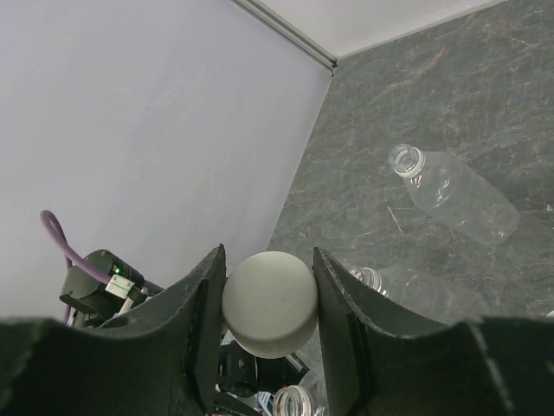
Depth comparison of the spot at pixel <193, 289> and the spot at pixel <371, 93>: the farther is the spot at pixel <371, 93>.
The z-distance from the camera to the spot at pixel <524, 163> is 43.6 centimetres.
Looking through the camera, the spot at pixel <428, 269> is about 50.1 centimetres away.
The photo places the spot at pixel <473, 217> at a depth of 38.3 centimetres.
Along the camera's viewing axis, the spot at pixel <88, 297> is 33.2 centimetres out.
The camera sees the spot at pixel <169, 364> at a depth of 6.0 centimetres.
